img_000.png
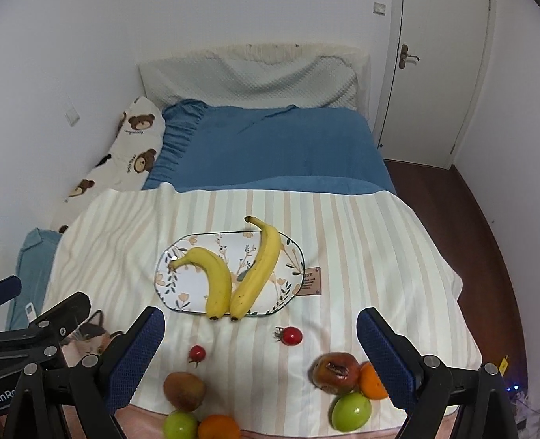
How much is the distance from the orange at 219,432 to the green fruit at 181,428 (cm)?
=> 5.8
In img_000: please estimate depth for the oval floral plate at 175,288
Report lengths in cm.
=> 40.6
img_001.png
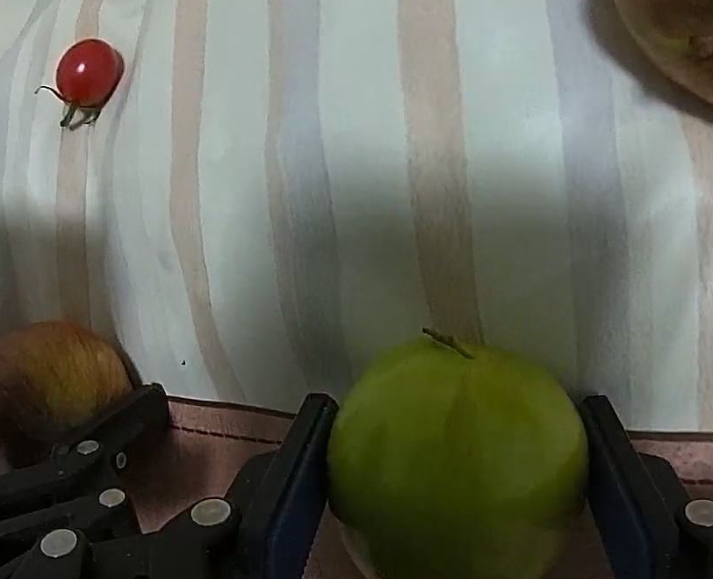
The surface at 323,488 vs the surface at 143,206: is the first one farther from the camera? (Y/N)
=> N
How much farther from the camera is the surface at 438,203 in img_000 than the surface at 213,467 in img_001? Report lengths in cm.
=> 138.2
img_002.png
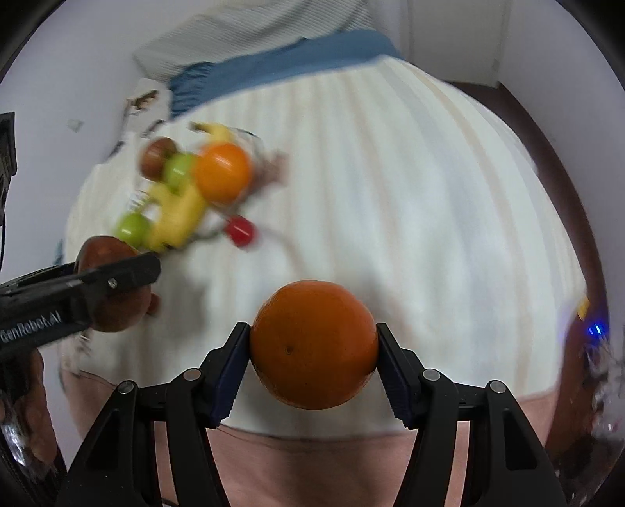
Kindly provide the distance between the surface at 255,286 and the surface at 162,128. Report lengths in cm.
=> 38.2
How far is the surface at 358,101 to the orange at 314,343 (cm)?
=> 25.5
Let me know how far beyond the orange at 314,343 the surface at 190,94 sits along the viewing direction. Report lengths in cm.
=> 85.2
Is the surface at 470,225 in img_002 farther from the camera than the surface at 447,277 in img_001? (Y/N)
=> Y
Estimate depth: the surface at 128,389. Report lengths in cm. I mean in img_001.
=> 15.9
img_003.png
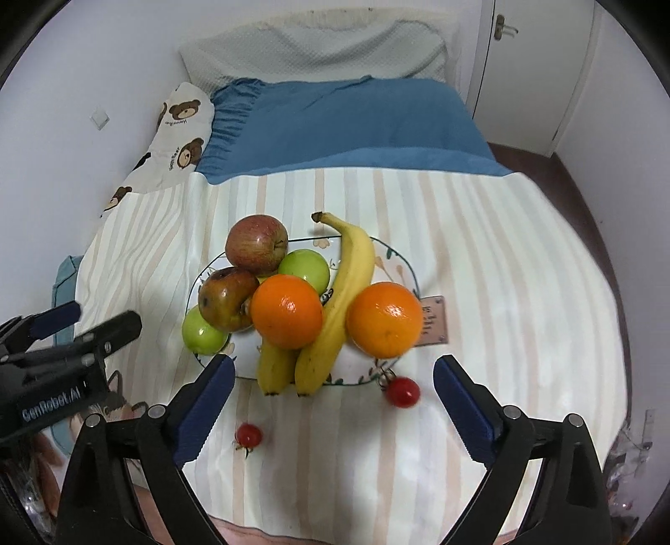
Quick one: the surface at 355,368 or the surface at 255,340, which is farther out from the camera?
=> surface at 255,340
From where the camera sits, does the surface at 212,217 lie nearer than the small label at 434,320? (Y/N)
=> N
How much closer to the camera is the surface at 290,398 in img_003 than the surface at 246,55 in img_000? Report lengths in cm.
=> 104.1
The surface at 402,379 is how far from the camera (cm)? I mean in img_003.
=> 20.5
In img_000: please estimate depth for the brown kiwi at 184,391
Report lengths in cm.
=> 25.9
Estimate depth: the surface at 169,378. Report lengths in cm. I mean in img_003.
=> 23.8
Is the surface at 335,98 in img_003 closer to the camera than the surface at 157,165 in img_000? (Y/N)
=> Y
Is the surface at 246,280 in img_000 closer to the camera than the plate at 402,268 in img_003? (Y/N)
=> N
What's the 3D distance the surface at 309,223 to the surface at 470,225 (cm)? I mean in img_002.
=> 12.5
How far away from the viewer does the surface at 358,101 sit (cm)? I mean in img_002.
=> 22.1
